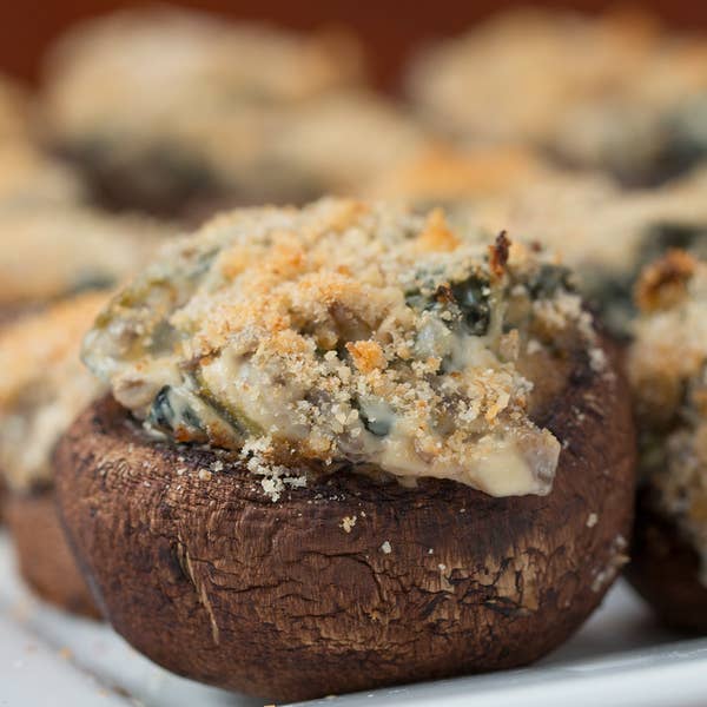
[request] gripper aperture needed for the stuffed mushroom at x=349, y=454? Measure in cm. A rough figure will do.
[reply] ~5 centimeters.
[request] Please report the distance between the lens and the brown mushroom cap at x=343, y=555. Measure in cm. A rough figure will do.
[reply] ~16 centimeters.
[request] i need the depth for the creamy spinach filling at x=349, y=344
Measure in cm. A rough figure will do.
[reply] ~16 centimeters.
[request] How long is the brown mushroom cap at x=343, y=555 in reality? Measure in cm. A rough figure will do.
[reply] ~5 centimeters.
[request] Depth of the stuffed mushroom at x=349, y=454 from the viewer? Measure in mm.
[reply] ~159 millimeters.
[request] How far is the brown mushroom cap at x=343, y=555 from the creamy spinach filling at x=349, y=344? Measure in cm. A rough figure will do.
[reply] ~2 centimeters.
